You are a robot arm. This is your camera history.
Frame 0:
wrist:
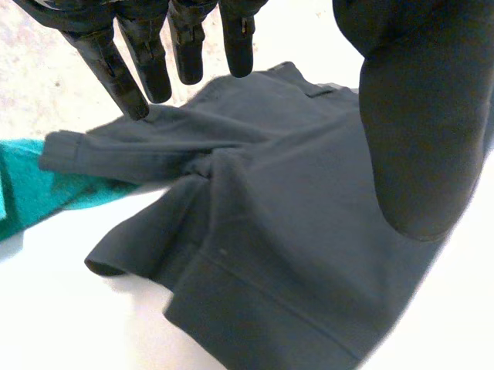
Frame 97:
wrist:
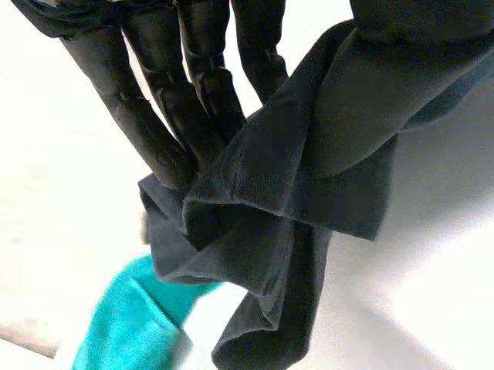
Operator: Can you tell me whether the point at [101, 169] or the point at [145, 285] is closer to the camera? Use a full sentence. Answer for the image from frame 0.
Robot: Comparing how far the point at [101, 169] and the point at [145, 285] are from the camera, the nearer is the point at [145, 285].
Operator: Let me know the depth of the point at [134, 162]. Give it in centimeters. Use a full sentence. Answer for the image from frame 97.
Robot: The point at [134, 162] lies at roughly 56.5 cm from the camera.
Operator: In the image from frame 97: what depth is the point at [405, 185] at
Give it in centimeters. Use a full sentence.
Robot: The camera is separated from the point at [405, 185] by 27.9 cm.
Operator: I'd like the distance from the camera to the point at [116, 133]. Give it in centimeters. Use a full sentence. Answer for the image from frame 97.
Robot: Along the camera's viewing axis, the point at [116, 133] is 55.0 cm out.
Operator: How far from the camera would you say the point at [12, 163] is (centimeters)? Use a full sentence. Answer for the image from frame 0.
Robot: The point at [12, 163] is at a depth of 29.1 cm.
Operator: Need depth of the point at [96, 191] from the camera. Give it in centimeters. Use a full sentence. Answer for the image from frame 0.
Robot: The point at [96, 191] has a depth from the camera of 32.4 cm.
